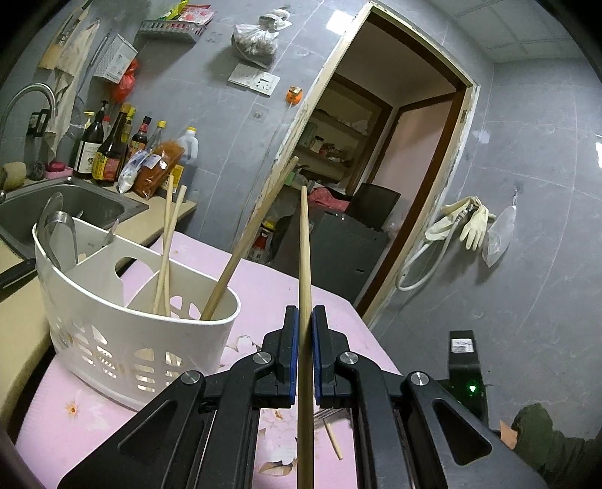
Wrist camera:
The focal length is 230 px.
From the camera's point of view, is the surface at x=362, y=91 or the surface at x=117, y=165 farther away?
The surface at x=362, y=91.

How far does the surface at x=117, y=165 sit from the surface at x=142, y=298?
Around 67.6 centimeters.

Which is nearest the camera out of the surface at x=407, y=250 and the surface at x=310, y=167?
The surface at x=407, y=250.

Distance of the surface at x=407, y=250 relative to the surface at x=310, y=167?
Around 135.1 centimeters.

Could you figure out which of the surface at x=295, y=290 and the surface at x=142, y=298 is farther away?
The surface at x=295, y=290.

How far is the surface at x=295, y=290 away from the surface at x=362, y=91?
Around 217.6 centimeters.

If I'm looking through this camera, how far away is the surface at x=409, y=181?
Around 139.3 centimeters.

